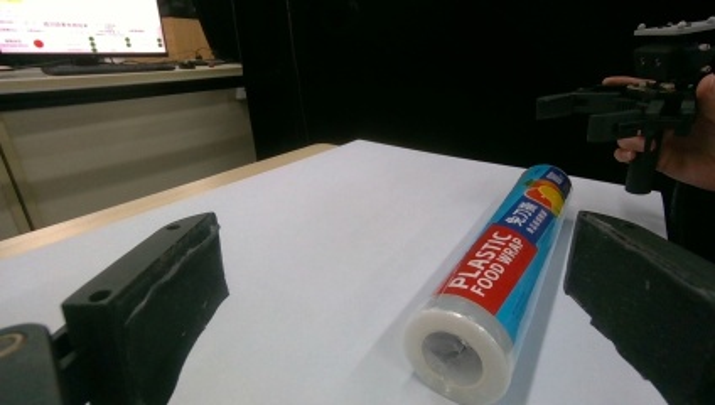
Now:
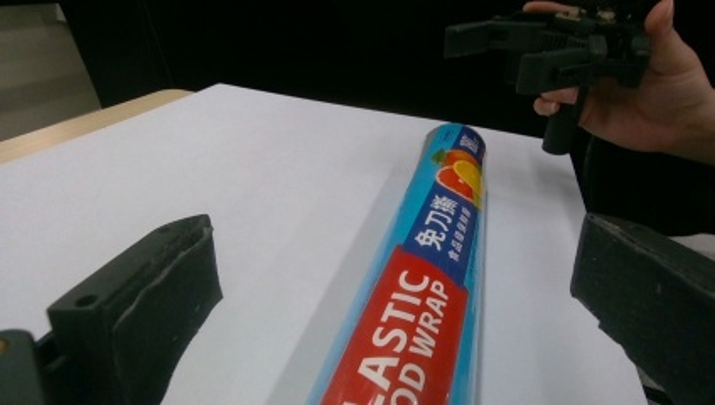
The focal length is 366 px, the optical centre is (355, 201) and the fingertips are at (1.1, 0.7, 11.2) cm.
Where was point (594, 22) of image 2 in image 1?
[656, 91]
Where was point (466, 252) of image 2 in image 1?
[538, 234]
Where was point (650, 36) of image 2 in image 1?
[697, 100]
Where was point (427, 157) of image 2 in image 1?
[519, 184]
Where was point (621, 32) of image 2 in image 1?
[681, 97]
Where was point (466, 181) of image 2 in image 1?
[547, 197]
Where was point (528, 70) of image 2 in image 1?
[595, 125]
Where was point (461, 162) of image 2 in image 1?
[545, 187]
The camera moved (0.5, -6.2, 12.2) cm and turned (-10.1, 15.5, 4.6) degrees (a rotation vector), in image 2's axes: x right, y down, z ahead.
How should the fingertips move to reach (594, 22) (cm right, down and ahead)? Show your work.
Match in image 1: (656, 91)
Lens distortion: small
Corrected for the turn = (656, 91) rotated by (10.1, -15.5, -4.6) degrees = (521, 22)
Disparity in x = 521 − 594 = -73 px
Pixels from centre = 521 − 355 = 166 px
Depth = (focal length × move right − pixels from centre × move ahead) ÷ disparity = (366 × 0.5 − 166 × 12.2) ÷ (-73) = (183 − 2025.2) ÷ (-73) = -1842.2 ÷ (-73) = 25.2 cm
Right of the camera ≈ 16.6 cm
Down from the camera ≈ -12.5 cm
Offset = (right, down, depth) − fingertips = (16.6, -12.5, 25.2) − (1.1, 0.7, 11.2) = (15.5, -13.2, 14.0) cm
Would the fingertips close on that exact spot? no
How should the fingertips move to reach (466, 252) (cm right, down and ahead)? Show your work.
Match in image 1: (538, 234)
Lens distortion: small
Corrected for the turn = (538, 234) rotated by (10.1, -15.5, -4.6) degrees = (426, 159)
Disparity in y = 159 − 252 = -93 px
Pixels from centre = 159 − 201 = -42 px
Depth = (focal length × move down − pixels from centre × move ahead) ÷ disparity = (366 × (-6.2) − (-42) × 12.2) ÷ (-93) = (-2269.2 − (-512.4)) ÷ (-93) = -1756.8 ÷ (-93) = 18.9 cm
Right of the camera = (x − centre x) × depth ÷ focal length = (466 − 355) × 18.9 ÷ 366 = 5.7 cm
Down from the camera = (y − centre y) × depth ÷ focal length = (252 − 201) × 18.9 ÷ 366 = 2.6 cm
Offset = (right, down, depth) − fingertips = (5.7, 2.6, 18.9) − (1.1, 0.7, 11.2) = (4.6, 1.9, 7.7) cm
Would the fingertips close on that exact spot? no
